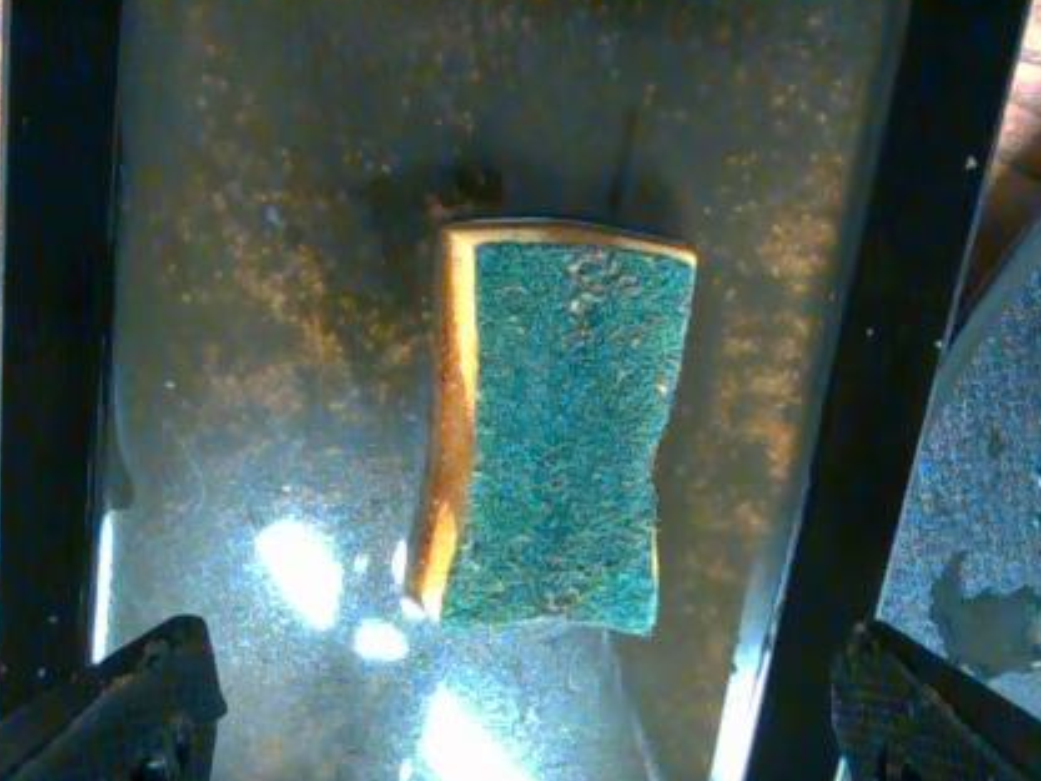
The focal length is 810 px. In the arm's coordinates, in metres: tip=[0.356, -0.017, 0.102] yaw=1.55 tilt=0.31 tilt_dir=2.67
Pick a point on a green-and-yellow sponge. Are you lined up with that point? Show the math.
Green-and-yellow sponge: pixel (562, 298)
Spot straight below the gripper: (471, 468)
Gap right in the picture ≈ 0.018 m
Gap up in the picture ≈ 0.036 m
Picture right, in the arm's axes = (cos(yaw), sin(yaw)) = (cos(1.55), sin(1.55)) = (0.021, 1.000)
Picture up, in the arm's axes = (-sin(yaw), cos(yaw)) = (-1.000, 0.021)
Move = gap right × picture right + gap up × picture up = 0.018 × (0.021, 1.000) + 0.036 × (-1.000, 0.021) = (-0.036, 0.019) m
New position = tip + move = (0.356, -0.017) + (-0.036, 0.019) = (0.320, 0.002) m
Length of the move = √((-0.036)² + 0.019²) = 0.041 m
Lined up (within 0.02 m)? 0.041 ≥ 0.02, so no
